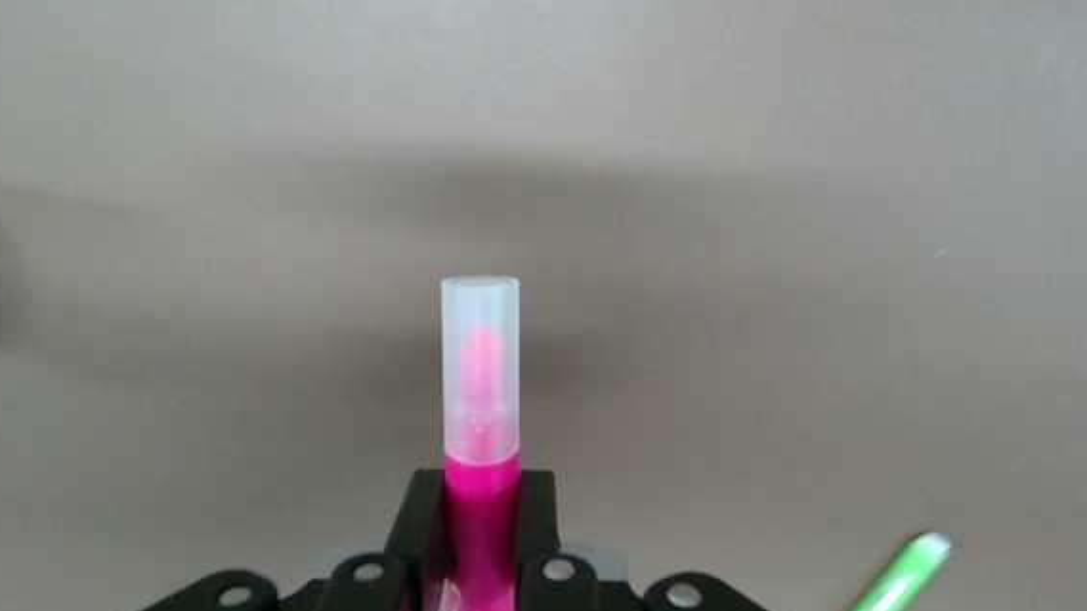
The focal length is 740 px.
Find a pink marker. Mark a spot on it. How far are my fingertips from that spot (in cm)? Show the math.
Where the fingertips would meet: at (480, 515), depth ≈ 16.4 cm
Pink marker: at (476, 304), depth ≈ 14.2 cm
Forward = object depth - fingertip depth = 14.2 - 16.4 = -2.2 cm
Right of the fingertips ≈ 0.1 cm
Down from the fingertips ≈ -4.9 cm
Distance = sqrt(forward^2 + right^2 + down^2) = sqrt((-2.2)^2 + 0.1^2 + (-4.9)^2) = 5.4 cm
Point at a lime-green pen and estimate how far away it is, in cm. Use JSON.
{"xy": [927, 552], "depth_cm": 38.6}
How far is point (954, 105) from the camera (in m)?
0.344
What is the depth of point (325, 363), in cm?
36.4
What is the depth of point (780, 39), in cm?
33.5
